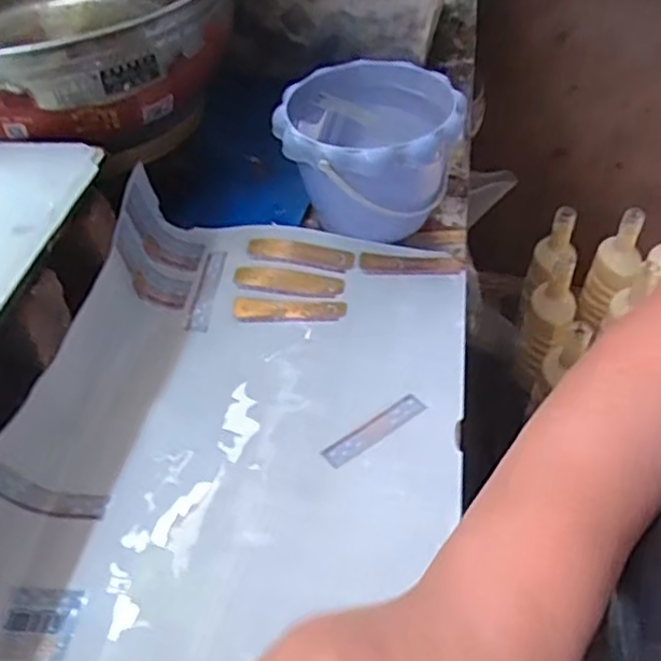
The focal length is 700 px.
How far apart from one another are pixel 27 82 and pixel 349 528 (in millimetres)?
386

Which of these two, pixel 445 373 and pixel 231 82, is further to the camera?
pixel 231 82

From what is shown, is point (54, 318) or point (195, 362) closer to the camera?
point (54, 318)

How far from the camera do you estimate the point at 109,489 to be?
1.580 feet

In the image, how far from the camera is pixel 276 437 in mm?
511

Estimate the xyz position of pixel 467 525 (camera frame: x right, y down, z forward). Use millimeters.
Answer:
(54, 77, 271)

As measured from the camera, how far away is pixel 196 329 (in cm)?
58.4

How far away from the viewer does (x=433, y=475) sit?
0.470 m

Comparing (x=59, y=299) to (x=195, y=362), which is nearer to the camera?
(x=59, y=299)

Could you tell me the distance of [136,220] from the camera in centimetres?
59.8

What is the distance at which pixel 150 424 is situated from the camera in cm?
51.8

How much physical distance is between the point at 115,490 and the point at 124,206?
22.9 cm

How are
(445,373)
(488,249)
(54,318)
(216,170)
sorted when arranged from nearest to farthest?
(54,318), (445,373), (216,170), (488,249)

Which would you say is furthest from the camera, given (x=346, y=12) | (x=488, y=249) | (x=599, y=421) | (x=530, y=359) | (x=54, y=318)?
(x=488, y=249)

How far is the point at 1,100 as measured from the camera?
52.4 cm

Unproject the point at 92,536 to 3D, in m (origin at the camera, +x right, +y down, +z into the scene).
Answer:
(-0.155, 0.134, 0.457)

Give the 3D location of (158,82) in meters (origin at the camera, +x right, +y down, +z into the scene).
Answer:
(-0.131, -0.189, 0.554)

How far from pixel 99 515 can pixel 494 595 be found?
0.317 m

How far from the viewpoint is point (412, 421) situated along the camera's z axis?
501mm

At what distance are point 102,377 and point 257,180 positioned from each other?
285 millimetres

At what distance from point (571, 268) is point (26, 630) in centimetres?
87.1

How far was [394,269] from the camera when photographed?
624mm

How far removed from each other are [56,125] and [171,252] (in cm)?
13.9
